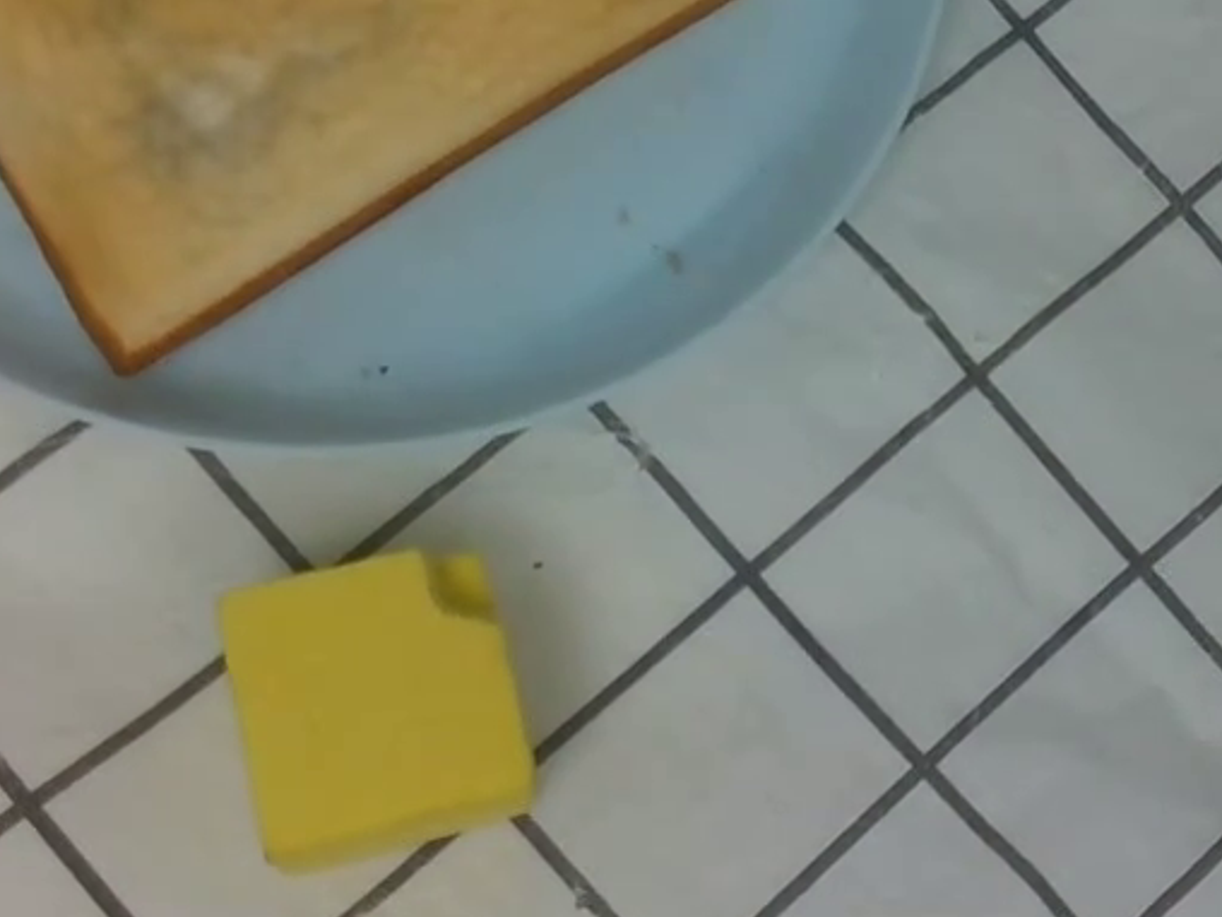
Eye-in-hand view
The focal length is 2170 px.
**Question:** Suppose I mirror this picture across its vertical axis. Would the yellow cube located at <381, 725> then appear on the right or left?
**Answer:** Right.

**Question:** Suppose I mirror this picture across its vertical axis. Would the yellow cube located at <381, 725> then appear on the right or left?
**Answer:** Right.

